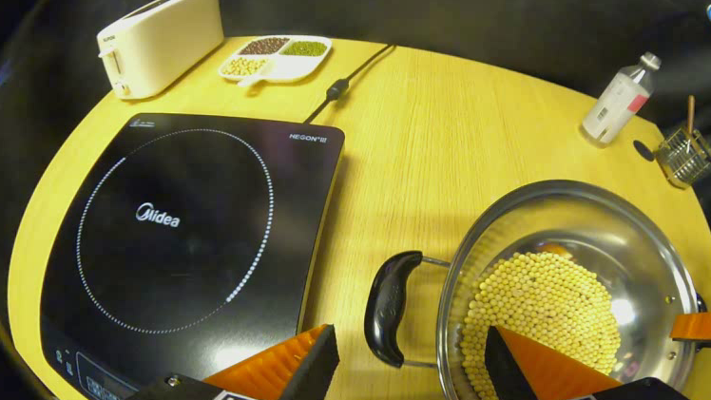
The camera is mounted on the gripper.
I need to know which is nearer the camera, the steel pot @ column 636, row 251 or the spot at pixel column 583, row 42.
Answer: The steel pot @ column 636, row 251
